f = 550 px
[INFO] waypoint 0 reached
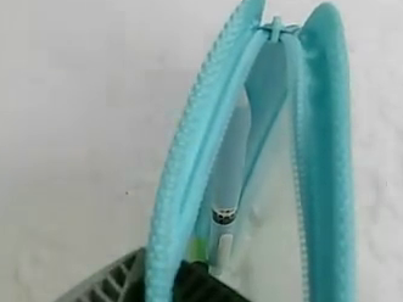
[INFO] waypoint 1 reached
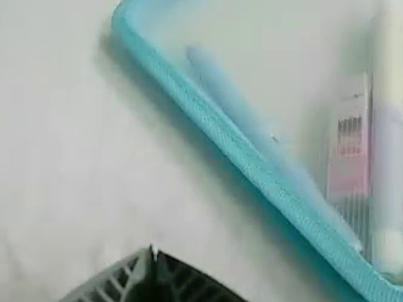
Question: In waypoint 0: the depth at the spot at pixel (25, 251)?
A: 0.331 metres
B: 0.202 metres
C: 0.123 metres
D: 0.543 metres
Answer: A

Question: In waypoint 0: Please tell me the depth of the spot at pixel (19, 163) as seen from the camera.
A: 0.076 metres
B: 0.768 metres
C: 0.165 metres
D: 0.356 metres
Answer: D

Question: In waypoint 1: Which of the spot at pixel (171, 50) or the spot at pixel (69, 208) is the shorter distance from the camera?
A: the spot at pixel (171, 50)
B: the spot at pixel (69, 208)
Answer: B

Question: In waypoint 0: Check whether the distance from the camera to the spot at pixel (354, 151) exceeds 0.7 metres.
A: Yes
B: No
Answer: B

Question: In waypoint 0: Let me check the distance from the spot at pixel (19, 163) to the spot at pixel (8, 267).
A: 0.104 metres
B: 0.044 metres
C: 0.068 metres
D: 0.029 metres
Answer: C

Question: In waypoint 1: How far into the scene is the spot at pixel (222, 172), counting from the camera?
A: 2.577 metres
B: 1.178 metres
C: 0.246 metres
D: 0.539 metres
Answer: C

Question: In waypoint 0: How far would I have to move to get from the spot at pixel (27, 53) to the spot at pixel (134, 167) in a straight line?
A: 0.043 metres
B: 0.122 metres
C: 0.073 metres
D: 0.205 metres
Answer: B

